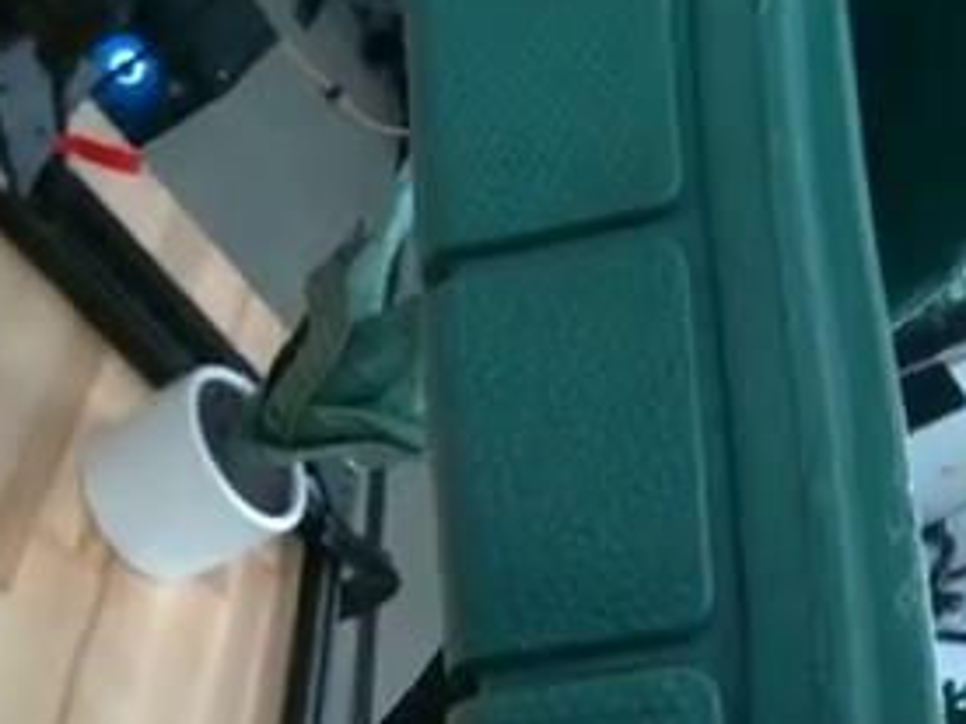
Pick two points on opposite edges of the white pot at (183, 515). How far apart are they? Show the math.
Physical span ≈ 9.0 cm
Edge pixels: (147, 404), (232, 557)
Span in the image = √((232 − 147)² + (557 − 404)²) = 175 px
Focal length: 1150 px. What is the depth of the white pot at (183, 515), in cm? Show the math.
Depth = focal length × physical span / span in the image = 1150 × 9.0 / 175 = 59.1 cm
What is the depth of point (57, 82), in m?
0.620
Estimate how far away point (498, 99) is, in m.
0.072
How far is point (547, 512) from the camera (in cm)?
6.6
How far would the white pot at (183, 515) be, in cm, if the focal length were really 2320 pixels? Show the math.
Depth = focal length × physical span / span in the image = 2320 × 9.0 / 175 = 119.3 cm
